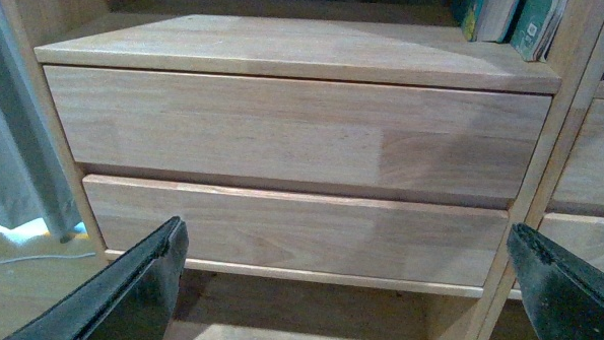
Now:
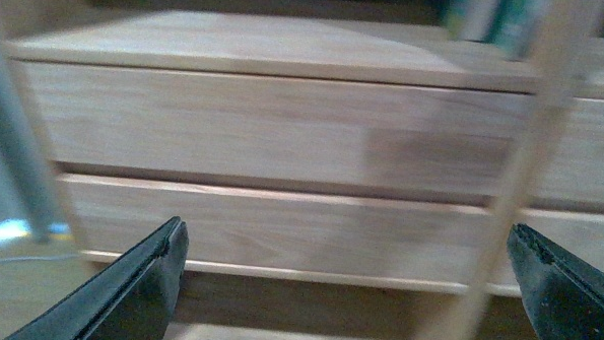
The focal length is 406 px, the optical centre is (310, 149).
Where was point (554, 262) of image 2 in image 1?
on the gripper
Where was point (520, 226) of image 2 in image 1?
on the gripper
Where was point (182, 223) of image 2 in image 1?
on the gripper
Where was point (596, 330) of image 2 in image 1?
on the gripper
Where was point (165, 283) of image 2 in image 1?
on the gripper
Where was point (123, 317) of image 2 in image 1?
on the gripper
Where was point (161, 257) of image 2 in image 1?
on the gripper
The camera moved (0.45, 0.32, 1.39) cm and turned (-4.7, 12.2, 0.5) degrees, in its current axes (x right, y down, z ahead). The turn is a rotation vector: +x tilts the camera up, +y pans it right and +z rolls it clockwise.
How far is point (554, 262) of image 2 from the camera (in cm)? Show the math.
Match in image 1: it moves with the camera, so can't triangulate
Depth by eye ≈ 8.4 cm
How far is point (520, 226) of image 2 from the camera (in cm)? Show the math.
Match in image 1: it moves with the camera, so can't triangulate
Depth by eye ≈ 9.9 cm
